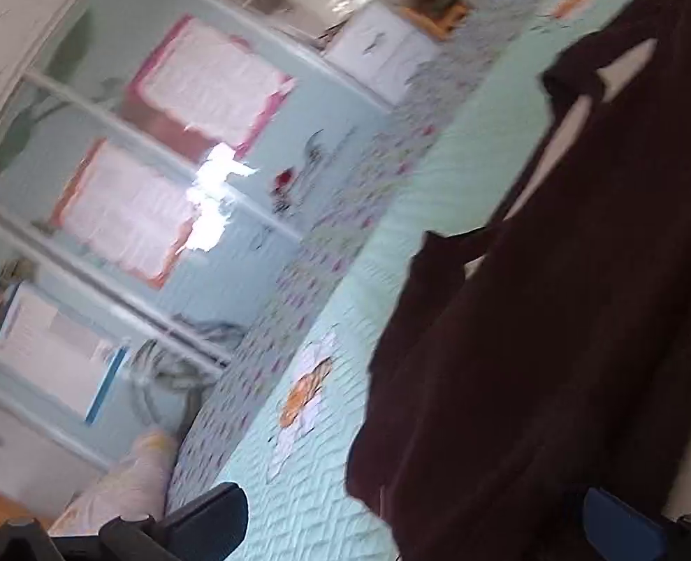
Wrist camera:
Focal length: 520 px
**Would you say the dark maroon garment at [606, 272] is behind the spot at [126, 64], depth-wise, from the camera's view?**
no

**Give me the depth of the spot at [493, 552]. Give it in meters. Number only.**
0.16

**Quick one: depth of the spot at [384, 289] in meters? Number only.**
0.52

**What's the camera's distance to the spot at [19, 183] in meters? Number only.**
2.05

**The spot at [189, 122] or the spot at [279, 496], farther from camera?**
spot at [189, 122]

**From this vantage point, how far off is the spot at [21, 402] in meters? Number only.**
2.13

